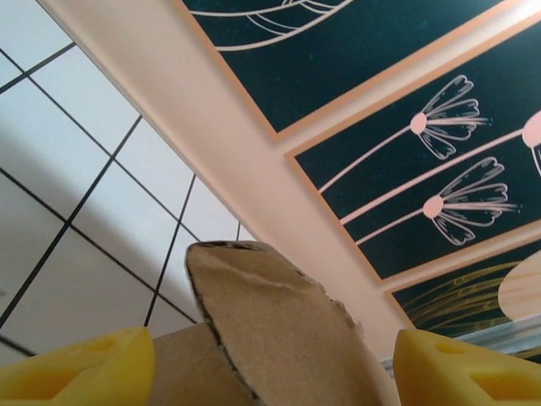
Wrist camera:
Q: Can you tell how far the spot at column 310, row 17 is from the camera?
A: 42.5 cm
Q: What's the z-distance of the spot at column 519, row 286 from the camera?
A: 68.8 cm
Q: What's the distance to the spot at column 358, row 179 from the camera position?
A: 55.3 cm
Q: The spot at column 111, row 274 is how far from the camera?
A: 31.1 cm
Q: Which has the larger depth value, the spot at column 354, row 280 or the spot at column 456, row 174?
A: the spot at column 354, row 280
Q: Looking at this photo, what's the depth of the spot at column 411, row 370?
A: 8.4 cm
